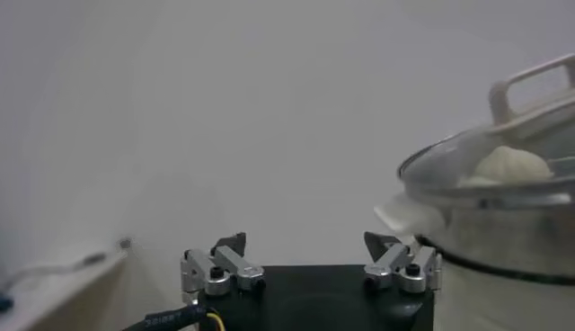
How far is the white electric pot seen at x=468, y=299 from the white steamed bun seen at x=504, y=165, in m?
0.161
